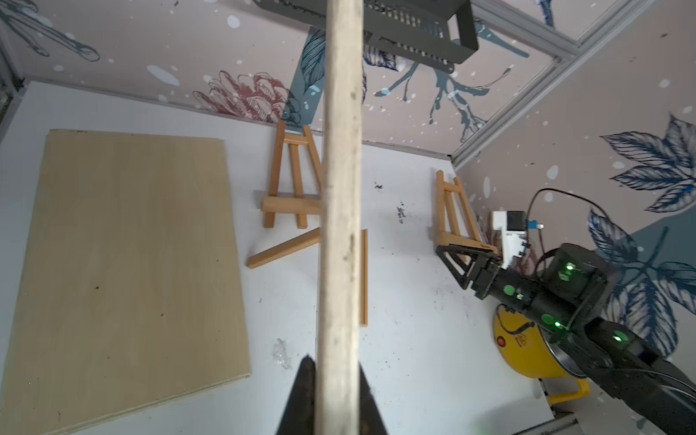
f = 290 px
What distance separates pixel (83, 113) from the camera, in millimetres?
Approx. 536 mm
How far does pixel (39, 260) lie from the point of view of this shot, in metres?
Approx. 0.410 m
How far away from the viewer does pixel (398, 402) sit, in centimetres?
Approx. 58.1 cm
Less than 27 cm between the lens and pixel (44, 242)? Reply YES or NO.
NO
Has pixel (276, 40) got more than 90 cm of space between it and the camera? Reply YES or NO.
NO
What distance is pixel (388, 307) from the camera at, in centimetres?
Approx. 66.5 cm
